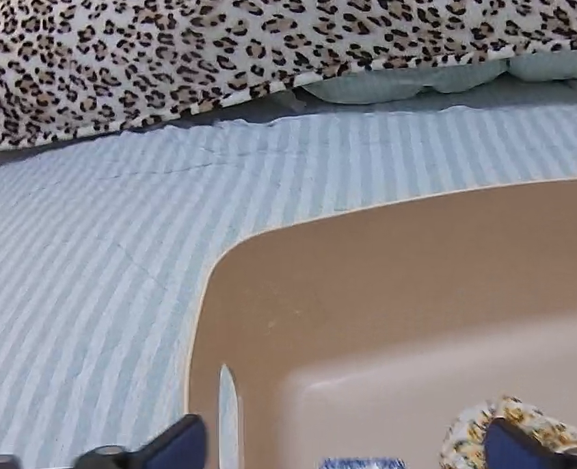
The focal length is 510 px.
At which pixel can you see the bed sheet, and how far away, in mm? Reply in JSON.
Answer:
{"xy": [4, 300], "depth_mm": 441}

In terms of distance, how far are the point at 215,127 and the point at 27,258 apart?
29.9 cm

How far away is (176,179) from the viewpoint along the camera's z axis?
0.588 m

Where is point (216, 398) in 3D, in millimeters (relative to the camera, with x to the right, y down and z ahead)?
(-33, 72, 218)

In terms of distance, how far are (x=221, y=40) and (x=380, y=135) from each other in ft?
0.794

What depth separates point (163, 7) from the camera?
629 mm

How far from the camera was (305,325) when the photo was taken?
0.311m

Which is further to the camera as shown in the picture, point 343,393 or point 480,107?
point 480,107

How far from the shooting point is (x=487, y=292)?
30.8 cm

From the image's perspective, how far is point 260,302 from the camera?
29.0cm

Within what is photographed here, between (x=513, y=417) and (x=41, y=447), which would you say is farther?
(x=41, y=447)

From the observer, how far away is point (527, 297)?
312 millimetres

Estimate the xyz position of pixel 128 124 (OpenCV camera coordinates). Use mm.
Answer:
(-233, -162, 706)

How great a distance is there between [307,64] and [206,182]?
213 millimetres

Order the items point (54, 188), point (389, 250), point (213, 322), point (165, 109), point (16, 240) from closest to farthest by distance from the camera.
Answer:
point (213, 322) < point (389, 250) < point (16, 240) < point (54, 188) < point (165, 109)

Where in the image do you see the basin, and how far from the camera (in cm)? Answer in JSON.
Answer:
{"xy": [483, 237], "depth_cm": 29.0}

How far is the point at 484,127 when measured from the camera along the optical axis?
0.600 m

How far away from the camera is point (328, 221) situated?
0.280m
